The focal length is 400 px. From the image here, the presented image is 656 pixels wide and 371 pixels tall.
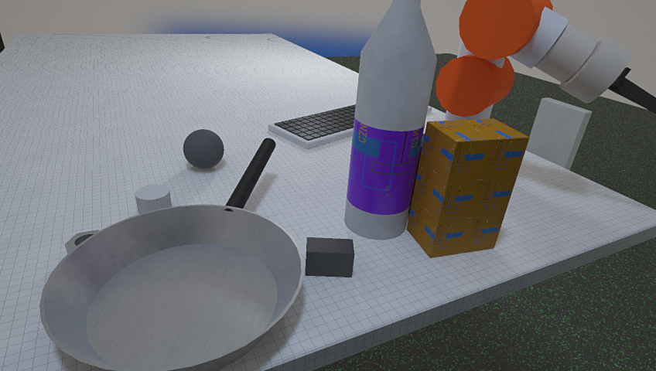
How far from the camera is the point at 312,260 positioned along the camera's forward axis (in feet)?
1.501

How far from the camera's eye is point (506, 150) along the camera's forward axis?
18.26 inches

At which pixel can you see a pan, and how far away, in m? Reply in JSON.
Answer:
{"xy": [175, 286], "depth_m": 0.434}

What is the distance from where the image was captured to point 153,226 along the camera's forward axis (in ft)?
1.586

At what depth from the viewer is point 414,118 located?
1.531 ft

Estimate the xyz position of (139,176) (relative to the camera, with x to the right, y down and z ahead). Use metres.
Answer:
(-0.305, -0.014, 0.653)

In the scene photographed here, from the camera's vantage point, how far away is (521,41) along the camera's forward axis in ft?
1.788

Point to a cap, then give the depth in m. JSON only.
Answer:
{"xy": [152, 198], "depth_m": 0.542}

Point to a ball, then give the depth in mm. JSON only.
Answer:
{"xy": [203, 148], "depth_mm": 652}

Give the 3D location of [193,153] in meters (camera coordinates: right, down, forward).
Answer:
(-0.218, -0.052, 0.653)

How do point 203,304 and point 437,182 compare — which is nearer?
point 203,304

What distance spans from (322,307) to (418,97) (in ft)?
0.833

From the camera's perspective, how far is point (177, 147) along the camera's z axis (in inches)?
30.09

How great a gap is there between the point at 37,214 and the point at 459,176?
1.801ft

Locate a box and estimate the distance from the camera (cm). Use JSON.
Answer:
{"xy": [464, 185], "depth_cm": 47.0}

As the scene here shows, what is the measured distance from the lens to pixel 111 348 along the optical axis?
14.18 inches

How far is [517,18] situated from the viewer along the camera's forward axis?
538 mm

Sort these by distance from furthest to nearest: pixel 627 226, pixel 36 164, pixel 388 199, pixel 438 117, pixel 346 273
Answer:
1. pixel 438 117
2. pixel 36 164
3. pixel 627 226
4. pixel 388 199
5. pixel 346 273

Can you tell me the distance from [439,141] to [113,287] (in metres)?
0.393

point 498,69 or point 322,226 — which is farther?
point 498,69

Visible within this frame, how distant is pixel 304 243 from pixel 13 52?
56.27 inches
